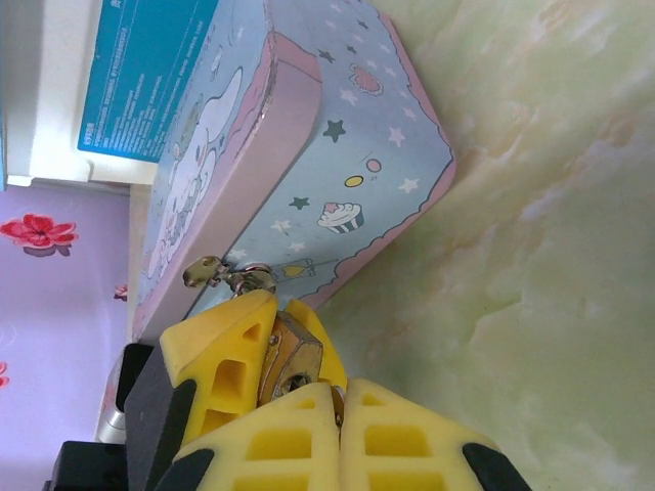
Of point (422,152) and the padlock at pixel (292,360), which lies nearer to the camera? padlock at pixel (292,360)
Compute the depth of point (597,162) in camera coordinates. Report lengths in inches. 4.7
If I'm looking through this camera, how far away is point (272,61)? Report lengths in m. 0.112
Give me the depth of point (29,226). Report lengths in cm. 73.8
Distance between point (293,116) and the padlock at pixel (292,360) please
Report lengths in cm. 6.8
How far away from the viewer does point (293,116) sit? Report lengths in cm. 11.2
